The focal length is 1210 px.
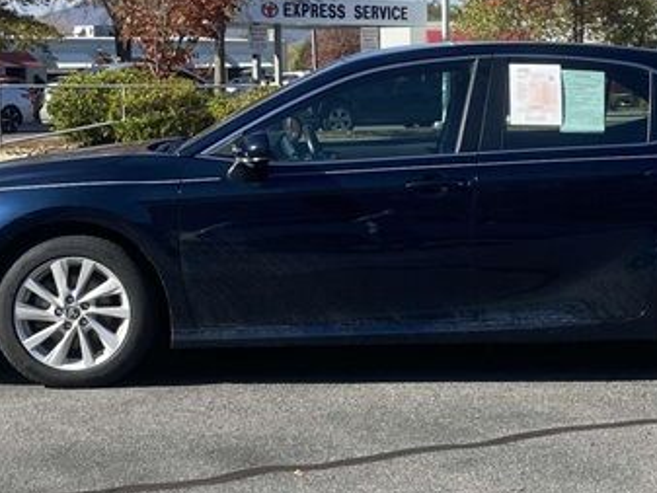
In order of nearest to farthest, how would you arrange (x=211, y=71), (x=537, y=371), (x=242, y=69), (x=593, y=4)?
(x=537, y=371), (x=593, y=4), (x=211, y=71), (x=242, y=69)

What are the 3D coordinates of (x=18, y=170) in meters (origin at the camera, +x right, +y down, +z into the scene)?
(-1.48, -0.37, 5.97)

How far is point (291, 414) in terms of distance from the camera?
5.45m

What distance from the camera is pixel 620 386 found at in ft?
18.8

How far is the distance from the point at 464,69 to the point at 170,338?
189 centimetres

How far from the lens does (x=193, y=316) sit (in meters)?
5.73

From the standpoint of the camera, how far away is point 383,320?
5684 mm

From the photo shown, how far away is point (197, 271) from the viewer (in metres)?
5.68

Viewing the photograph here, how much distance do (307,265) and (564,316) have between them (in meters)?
1.23

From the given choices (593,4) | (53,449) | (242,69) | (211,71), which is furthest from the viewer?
(242,69)

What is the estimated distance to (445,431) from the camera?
5.12m

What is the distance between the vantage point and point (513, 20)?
98.0 feet

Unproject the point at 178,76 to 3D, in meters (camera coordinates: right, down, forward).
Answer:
(-2.59, -2.94, 21.18)

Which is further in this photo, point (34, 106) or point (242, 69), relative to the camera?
point (242, 69)

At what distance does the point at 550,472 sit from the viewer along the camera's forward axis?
4.60 m

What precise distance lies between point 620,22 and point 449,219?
2485 centimetres

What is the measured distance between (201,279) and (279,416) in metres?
0.75

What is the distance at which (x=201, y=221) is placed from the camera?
564 centimetres

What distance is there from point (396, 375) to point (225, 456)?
4.54 ft

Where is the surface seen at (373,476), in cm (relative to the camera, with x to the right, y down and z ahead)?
(17, 87, 463)

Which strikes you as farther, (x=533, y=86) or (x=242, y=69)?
(x=242, y=69)

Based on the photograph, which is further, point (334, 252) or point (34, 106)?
point (34, 106)

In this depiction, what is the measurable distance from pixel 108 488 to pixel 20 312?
1.49 meters
